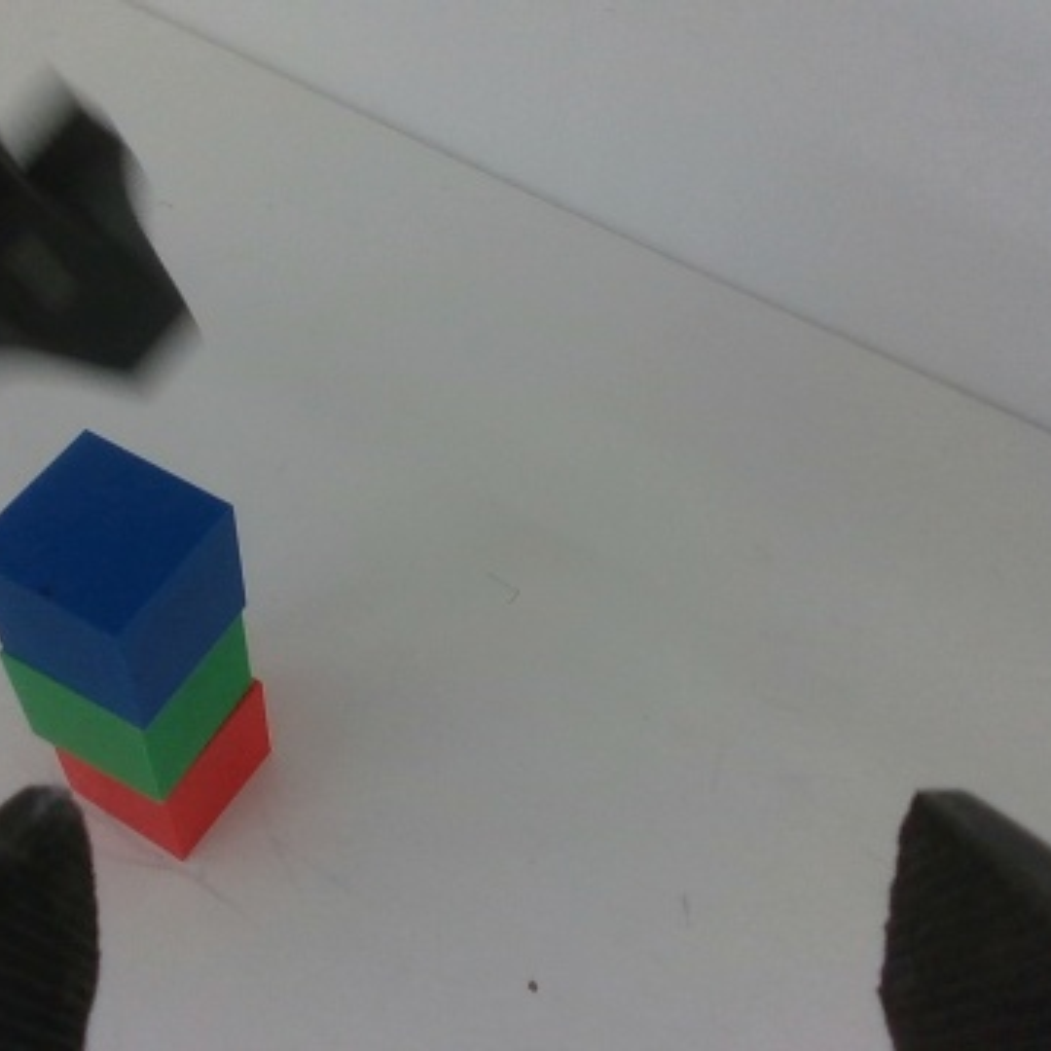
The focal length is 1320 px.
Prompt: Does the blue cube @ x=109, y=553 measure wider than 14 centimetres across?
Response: no

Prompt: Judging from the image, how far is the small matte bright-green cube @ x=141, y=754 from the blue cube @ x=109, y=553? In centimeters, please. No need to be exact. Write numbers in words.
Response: seven centimetres

